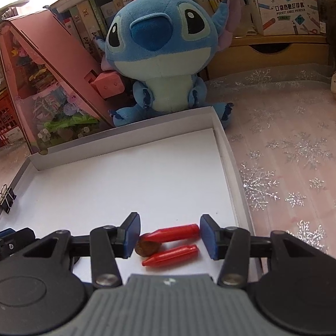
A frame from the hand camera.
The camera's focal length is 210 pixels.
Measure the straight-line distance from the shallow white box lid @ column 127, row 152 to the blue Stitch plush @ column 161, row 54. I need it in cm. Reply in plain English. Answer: The shallow white box lid @ column 127, row 152 and the blue Stitch plush @ column 161, row 54 are 13 cm apart.
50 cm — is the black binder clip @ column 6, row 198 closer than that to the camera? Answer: Yes
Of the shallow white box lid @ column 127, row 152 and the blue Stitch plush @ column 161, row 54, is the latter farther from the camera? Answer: No
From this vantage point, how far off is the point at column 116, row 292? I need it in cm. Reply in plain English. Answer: The distance between the lens and the point at column 116, row 292 is 5 cm.
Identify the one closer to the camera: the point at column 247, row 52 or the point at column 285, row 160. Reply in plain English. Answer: Of the point at column 247, row 52 and the point at column 285, row 160, the shallower in depth is the point at column 285, row 160.
